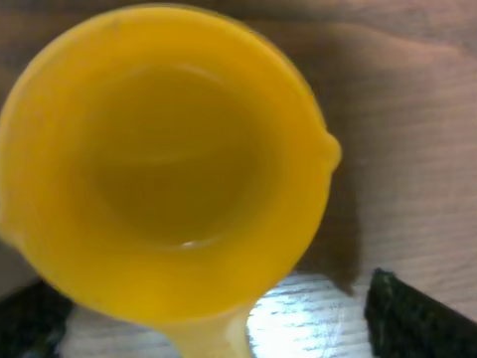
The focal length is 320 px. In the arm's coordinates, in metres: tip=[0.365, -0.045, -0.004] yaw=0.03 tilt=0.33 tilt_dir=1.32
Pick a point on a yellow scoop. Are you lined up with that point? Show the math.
Yellow scoop: pixel (164, 158)
Spot straight below the gripper: (216, 293)
Offset right in the picture ≈ -0.015 m
Offset up in the picture ≈ 0.039 m
Picture right, in the arm's axes = (cos(yaw), sin(yaw)) = (cos(0.03), sin(0.03)) = (1.000, 0.030)
Picture up, in the arm's axes = (-sin(yaw), cos(yaw)) = (-0.030, 1.000)
Move = offset right · picture right + offset up · picture up = -0.015 · (1.000, 0.030) + 0.039 · (-0.030, 1.000) = (-0.016, 0.039) m
Goal = tip + move = (0.365, -0.045) + (-0.016, 0.039) = (0.349, -0.006) m
Length of the move = √((-0.016)² + 0.039²) = 0.042 m
Lined up (within 0.02 m)? 0.042 ≥ 0.02, so no
